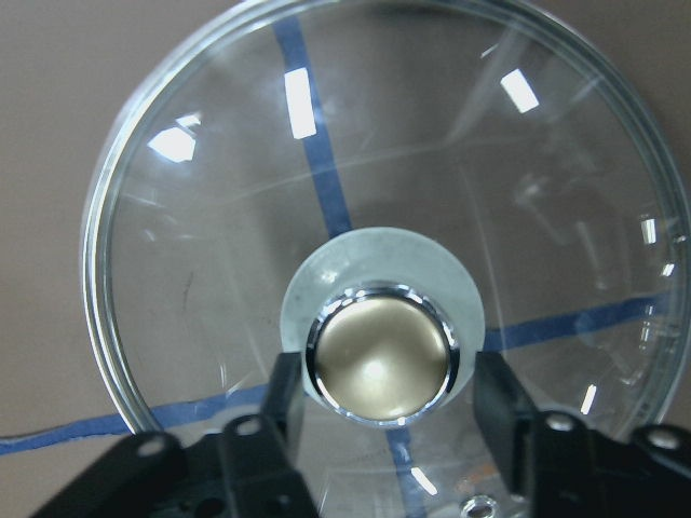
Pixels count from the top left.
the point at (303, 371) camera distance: 15.9 centimeters.
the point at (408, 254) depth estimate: 16.1 centimeters.
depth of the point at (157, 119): 19.8 centimeters.
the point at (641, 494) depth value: 8.3 centimeters.
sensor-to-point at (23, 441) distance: 22.9 centimeters.
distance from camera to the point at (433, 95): 19.1 centimeters.
